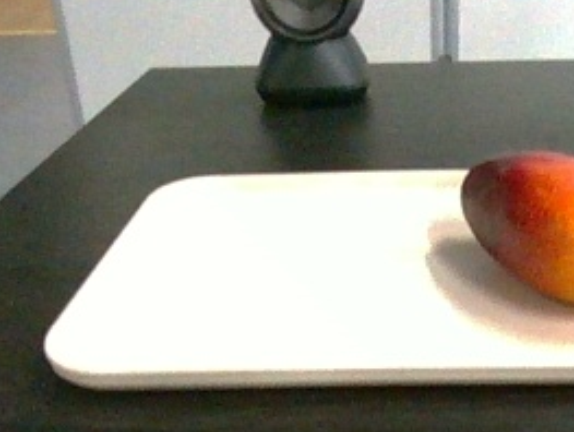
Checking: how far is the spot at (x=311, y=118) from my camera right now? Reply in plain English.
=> Around 701 millimetres.
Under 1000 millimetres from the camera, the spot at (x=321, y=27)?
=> yes
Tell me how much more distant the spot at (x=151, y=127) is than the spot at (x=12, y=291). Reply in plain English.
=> by 244 millimetres
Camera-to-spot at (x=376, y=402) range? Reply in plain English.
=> Roughly 343 millimetres from the viewpoint.
